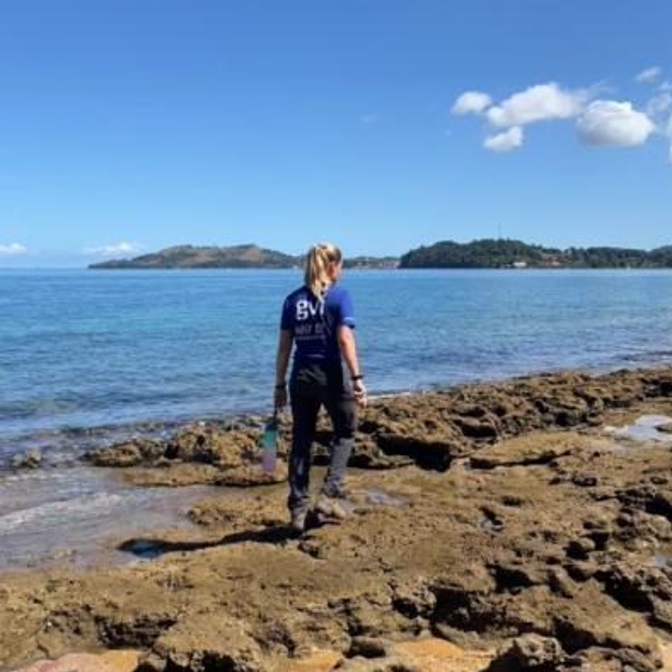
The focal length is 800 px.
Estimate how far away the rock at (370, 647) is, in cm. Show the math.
Edges: (348, 646), (392, 650)
True span: about 30.4 cm
Span in the image = sqrt((392 - 348)^2 + (650 - 646)^2) = 44 px
Distance = focal length * true span / span in the image = 800 * 30.4 / 44 = 552.7 cm
